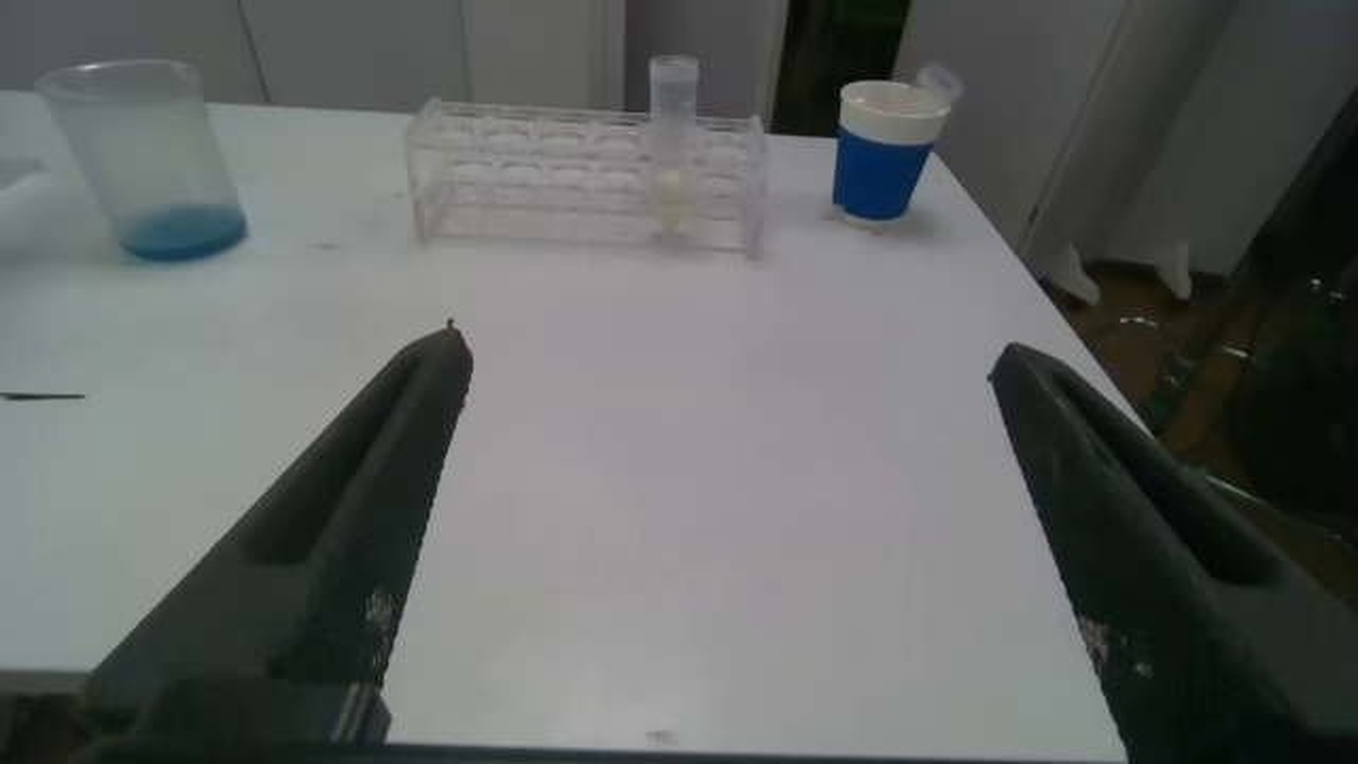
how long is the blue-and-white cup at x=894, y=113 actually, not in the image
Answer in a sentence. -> Tip to tip, the blue-and-white cup at x=894, y=113 measures about 10.1 cm.
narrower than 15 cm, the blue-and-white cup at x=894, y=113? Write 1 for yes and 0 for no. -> 1
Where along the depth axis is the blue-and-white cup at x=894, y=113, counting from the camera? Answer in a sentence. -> In this image, the depth of the blue-and-white cup at x=894, y=113 is roughly 47.3 cm.
